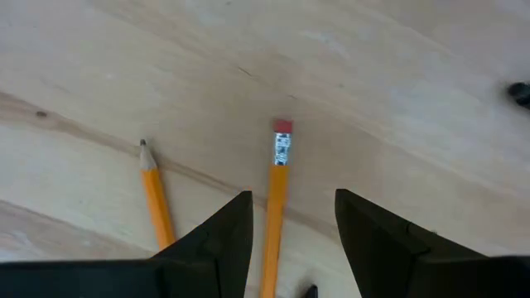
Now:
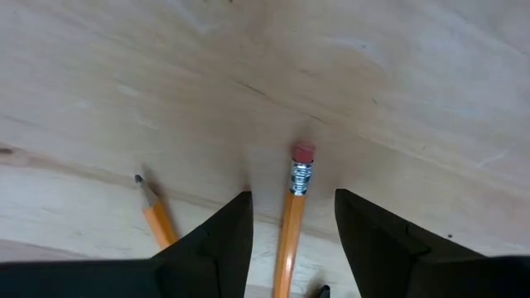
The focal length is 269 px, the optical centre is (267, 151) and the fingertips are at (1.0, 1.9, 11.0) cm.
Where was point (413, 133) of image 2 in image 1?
[377, 115]
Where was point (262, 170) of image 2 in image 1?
[248, 143]
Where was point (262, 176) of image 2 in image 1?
[249, 150]
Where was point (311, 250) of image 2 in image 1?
[296, 240]
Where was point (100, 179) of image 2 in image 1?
[112, 146]
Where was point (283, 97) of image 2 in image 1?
[267, 77]
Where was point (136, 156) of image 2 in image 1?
[144, 124]
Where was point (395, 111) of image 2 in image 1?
[359, 95]
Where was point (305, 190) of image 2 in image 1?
[285, 161]
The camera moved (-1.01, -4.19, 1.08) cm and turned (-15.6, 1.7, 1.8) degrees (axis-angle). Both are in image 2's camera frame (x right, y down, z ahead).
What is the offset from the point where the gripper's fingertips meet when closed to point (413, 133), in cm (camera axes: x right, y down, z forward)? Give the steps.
In image 1: (377, 115)
Lens distortion: small
Without the rotation = (377, 115) rotated by (15.6, -1.7, -1.8) degrees = (374, 33)
Parallax in y = 33 - 133 = -100 px
Pixels from centre = 33 - 151 = -118 px
Depth = (focal length * move down - pixels from centre * move ahead) / parallax = (269 * (-4.19) - (-118) * 1.08) / (-100) = (-1127.11 - (-127.44)) / (-100) = -999.67 / (-100) = 10.0 cm
Right of the camera = (x - centre x) * depth / focal length = (413 - 267) * 10.0 / 269 = 5.4 cm
Down from the camera = (y - centre y) * depth / focal length = (133 - 151) * 10.0 / 269 = -0.7 cm
Offset = (right, down, depth) - fingertips = (5.4, -0.7, 10.0) - (1.0, 1.9, 11.0) = (4.4, -2.6, -1.0) cm
Between the fingers? no
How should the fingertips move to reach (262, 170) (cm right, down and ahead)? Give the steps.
In image 1: (248, 143)
Lens distortion: small
Without the rotation = (248, 143) rotated by (15.6, -1.7, -1.8) degrees = (237, 68)
Parallax in y = 68 - 170 = -102 px
Pixels from centre = 68 - 151 = -83 px
Depth = (focal length * move down - pixels from centre * move ahead) / parallax = (269 * (-4.19) - (-83) * 1.08) / (-102) = (-1127.11 - (-89.64)) / (-102) = -1037.47 / (-102) = 10.2 cm
Right of the camera = (x - centre x) * depth / focal length = (262 - 267) * 10.2 / 269 = -0.2 cm
Down from the camera = (y - centre y) * depth / focal length = (170 - 151) * 10.2 / 269 = 0.7 cm
Offset = (right, down, depth) - fingertips = (-0.2, 0.7, 10.2) - (1.0, 1.9, 11.0) = (-1.2, -1.2, -0.8) cm
Between the fingers? maybe
